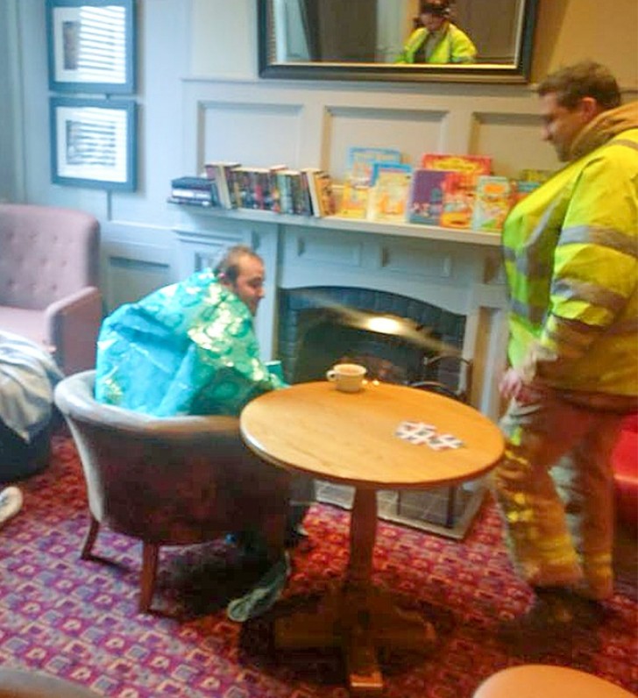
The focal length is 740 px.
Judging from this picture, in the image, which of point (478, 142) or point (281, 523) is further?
point (478, 142)

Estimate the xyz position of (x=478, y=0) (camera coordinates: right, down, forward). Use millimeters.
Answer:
(605, -1318, 2807)

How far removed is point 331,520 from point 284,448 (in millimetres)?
1108

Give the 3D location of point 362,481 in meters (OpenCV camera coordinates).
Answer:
(0.10, 0.29, 1.63)

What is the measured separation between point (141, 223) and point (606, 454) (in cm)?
268

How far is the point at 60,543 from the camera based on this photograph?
2.48 metres

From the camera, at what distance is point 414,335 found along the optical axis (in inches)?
131

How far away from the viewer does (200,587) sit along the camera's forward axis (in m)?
2.28

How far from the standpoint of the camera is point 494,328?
305cm

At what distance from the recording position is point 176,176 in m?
3.74

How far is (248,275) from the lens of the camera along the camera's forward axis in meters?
2.31

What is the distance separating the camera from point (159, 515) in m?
2.08

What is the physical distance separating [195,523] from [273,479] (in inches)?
10.0

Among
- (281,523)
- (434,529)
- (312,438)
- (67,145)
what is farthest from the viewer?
(67,145)

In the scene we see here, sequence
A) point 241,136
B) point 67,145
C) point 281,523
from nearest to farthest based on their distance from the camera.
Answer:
point 281,523 → point 241,136 → point 67,145

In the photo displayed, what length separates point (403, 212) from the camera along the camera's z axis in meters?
3.06

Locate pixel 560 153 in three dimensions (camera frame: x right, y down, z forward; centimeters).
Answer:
(67, -54, 204)

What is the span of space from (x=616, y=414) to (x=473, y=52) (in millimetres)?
1575

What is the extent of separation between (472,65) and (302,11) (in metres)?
0.78

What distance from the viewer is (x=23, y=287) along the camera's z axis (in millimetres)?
3799

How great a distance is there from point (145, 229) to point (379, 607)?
248 cm

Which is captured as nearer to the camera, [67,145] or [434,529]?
[434,529]

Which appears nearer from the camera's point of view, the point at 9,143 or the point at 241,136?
the point at 241,136
